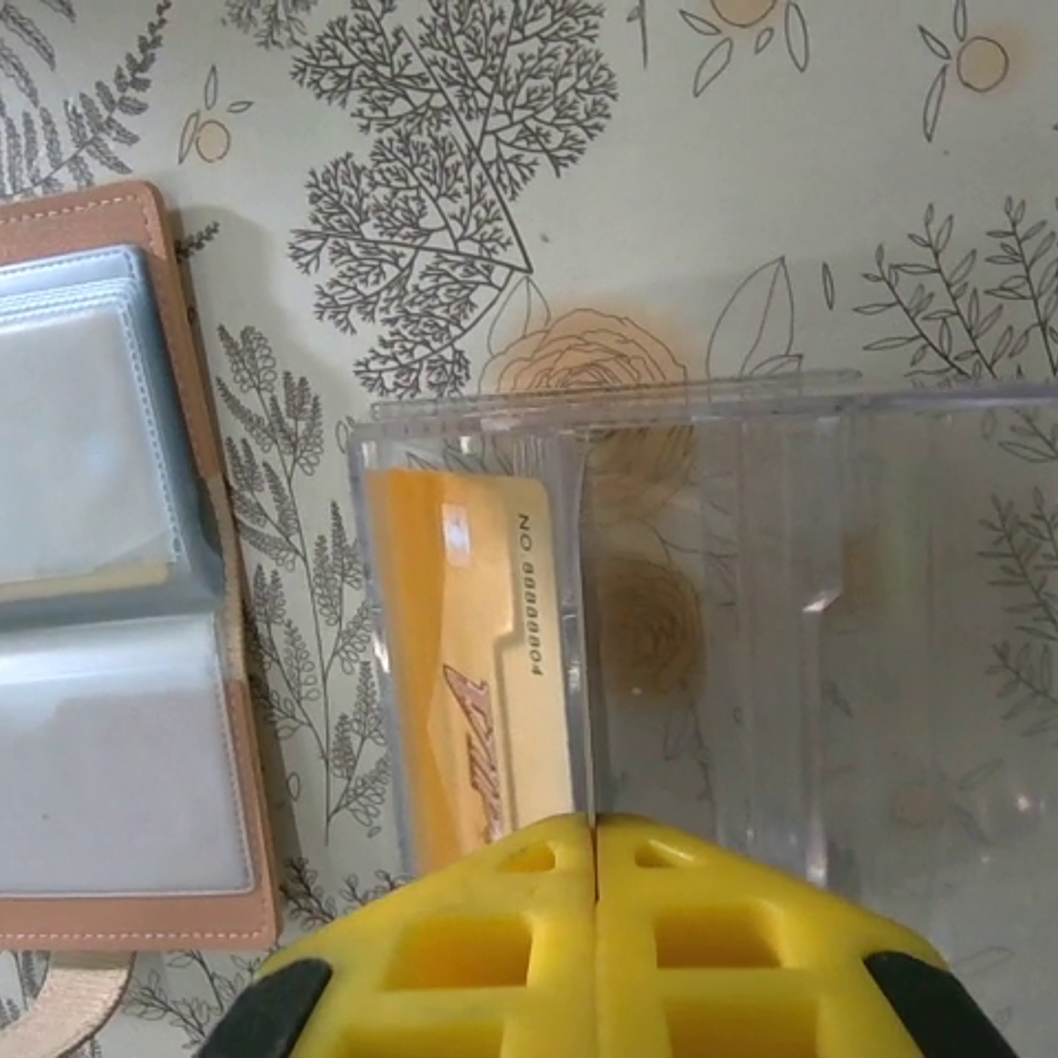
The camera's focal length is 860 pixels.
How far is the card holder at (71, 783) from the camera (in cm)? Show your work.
Physical size ≈ 16.1 cm
Edges: (74, 195), (74, 948)
Size in pixels = 948 - 195 = 753 px
Depth = focal length * physical size / size in pixels = 860 * 16.1 / 753 = 18.4 cm
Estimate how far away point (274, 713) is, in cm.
18.6
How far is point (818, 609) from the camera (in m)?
0.158
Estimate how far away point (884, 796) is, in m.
0.164
